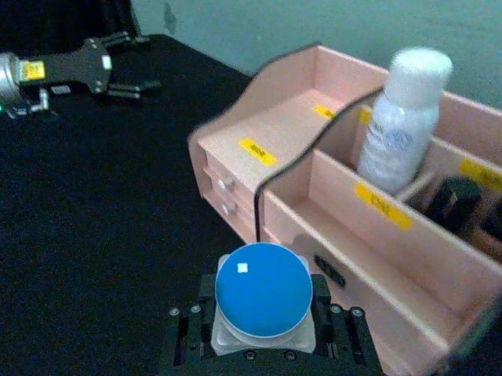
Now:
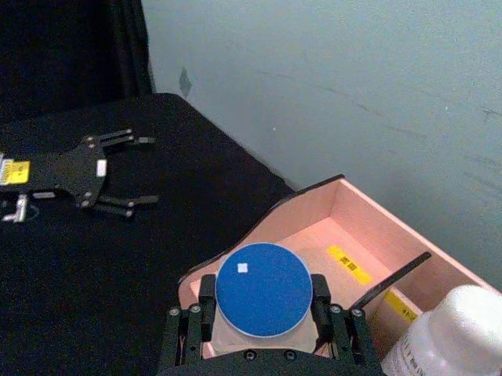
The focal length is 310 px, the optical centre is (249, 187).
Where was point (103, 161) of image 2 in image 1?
[107, 57]
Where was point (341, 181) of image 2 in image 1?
[319, 47]
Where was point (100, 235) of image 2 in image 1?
[113, 145]
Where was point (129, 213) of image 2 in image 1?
[137, 96]
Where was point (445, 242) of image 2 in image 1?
hidden
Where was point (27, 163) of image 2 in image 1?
[41, 62]
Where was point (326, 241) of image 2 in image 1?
[312, 104]
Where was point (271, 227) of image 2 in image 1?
[262, 91]
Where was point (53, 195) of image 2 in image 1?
[68, 89]
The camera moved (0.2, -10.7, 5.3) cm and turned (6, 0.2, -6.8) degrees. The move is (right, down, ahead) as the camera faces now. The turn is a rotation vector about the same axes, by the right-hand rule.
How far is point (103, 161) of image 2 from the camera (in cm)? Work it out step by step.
Same point in image 1: (107, 57)
Lens distortion: small
With the camera's turn undone = (107, 57) rotated by (-6, -0.2, 6.8) degrees = (125, 78)
Shift in y = 78 - 161 = -83 px
Pixels from centre = 78 - 187 = -109 px
Depth = (focal length * move down - pixels from centre * move ahead) / shift = (310 * (-10.7) - (-109) * 5.3) / (-83) = (-3317 - (-577.7)) / (-83) = -2739.3 / (-83) = 33.0 cm
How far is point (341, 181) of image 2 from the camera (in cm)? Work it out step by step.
Same point in image 1: (319, 47)
Lens distortion: small
With the camera's turn undone = (319, 47) rotated by (-6, -0.2, 6.8) degrees = (329, 93)
Shift in y = 93 - 181 = -88 px
Pixels from centre = 93 - 187 = -94 px
Depth = (focal length * move down - pixels from centre * move ahead) / shift = (310 * (-10.7) - (-94) * 5.3) / (-88) = (-3317 - (-498.2)) / (-88) = -2818.8 / (-88) = 32.0 cm
